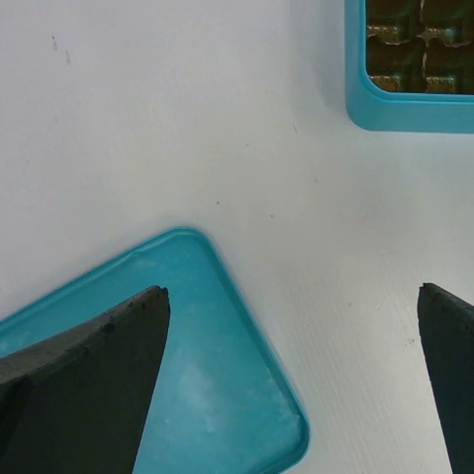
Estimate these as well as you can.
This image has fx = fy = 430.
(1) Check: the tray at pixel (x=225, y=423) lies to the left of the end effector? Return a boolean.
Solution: true
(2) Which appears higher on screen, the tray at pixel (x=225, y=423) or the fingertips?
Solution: the fingertips
